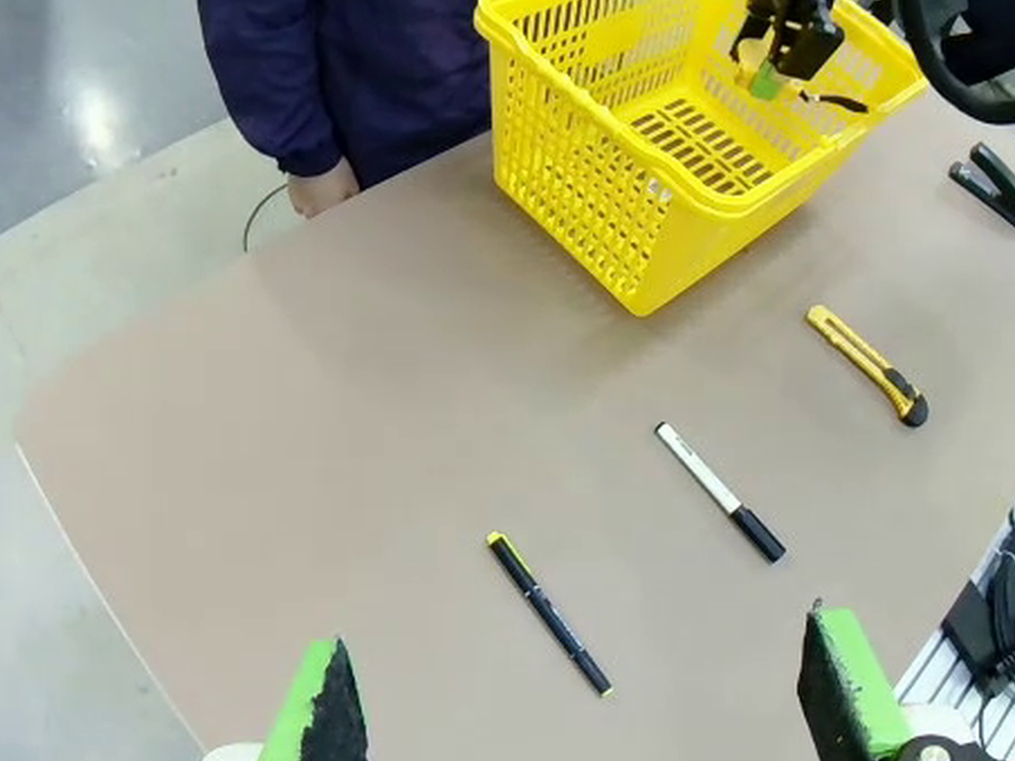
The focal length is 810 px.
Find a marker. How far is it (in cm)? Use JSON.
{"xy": [744, 519], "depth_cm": 58.8}
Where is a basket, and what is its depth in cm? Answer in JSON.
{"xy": [641, 156], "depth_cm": 50.0}
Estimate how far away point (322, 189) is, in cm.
90.7
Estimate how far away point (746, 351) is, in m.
0.674
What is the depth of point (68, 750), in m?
1.169
